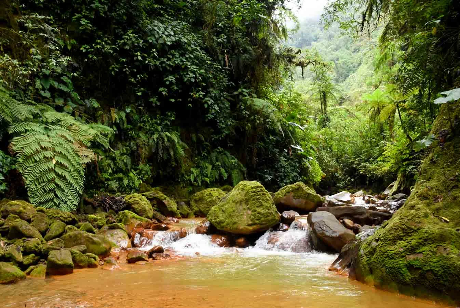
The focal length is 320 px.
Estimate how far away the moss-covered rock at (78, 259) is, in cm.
434.0
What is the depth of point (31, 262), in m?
4.07
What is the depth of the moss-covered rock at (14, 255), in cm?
395.5
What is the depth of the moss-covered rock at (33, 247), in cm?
421.9
